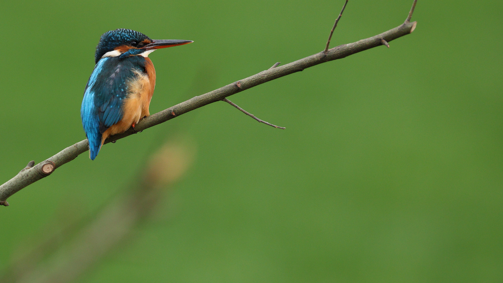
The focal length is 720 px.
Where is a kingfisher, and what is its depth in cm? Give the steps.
Location: (119, 85)
Edges: (91, 158), (142, 34)
Size in the image = √((142 - 91)² + (158 - 34)²) = 134 px
Actual size ≈ 11.9 cm
Distance from the camera = focal length · actual size / size in the image = 720 · 11.9 / 134 = 63.9 cm
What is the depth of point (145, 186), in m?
0.464
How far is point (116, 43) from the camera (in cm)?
68.2
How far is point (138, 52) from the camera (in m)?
0.680
